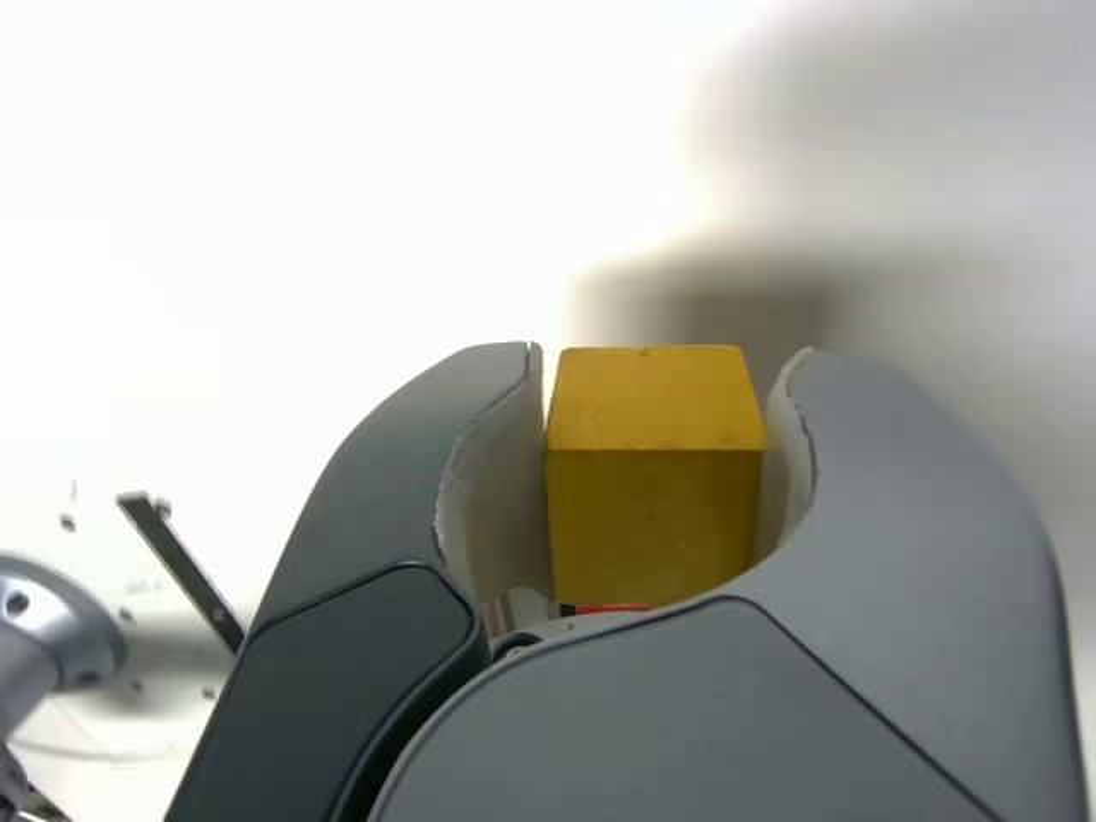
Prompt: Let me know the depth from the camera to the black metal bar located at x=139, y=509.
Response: Roughly 32.1 cm

